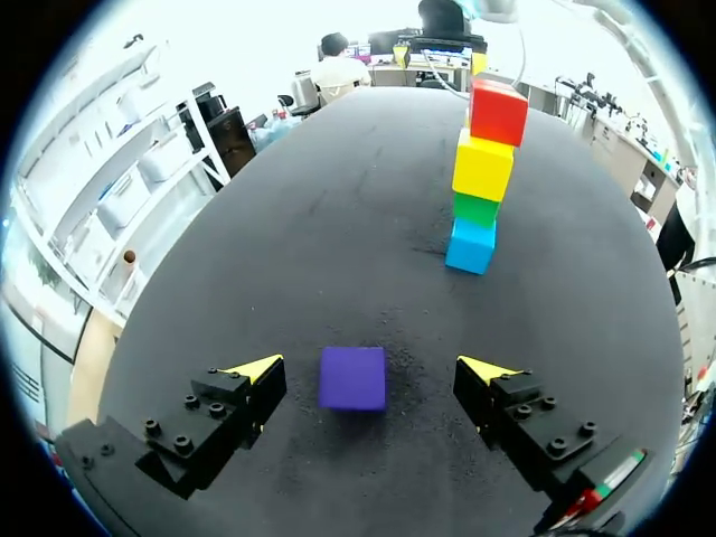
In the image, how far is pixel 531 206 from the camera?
0.655ft

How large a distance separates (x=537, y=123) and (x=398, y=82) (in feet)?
8.15

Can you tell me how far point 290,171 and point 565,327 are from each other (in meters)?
0.34

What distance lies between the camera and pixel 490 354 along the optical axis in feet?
0.41

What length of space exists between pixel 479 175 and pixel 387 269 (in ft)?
0.30

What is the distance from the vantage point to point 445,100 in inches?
17.74

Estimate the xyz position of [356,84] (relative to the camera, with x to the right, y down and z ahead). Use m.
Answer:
(-0.105, -1.569, 1.489)

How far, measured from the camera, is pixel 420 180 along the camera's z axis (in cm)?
23.4

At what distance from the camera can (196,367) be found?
13.5 cm

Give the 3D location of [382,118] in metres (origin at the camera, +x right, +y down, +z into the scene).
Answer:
(0.025, -0.293, 0.373)

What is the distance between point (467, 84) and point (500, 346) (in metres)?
2.86

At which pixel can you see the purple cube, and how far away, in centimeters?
(352, 378), 10.1 centimeters

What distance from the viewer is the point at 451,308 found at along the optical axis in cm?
14.8

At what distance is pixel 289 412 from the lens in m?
0.12

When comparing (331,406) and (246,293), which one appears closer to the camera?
(331,406)

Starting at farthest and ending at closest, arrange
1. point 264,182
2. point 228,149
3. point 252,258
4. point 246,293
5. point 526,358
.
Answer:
1. point 228,149
2. point 264,182
3. point 252,258
4. point 246,293
5. point 526,358

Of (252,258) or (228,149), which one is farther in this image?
(228,149)

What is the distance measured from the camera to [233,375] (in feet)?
0.23
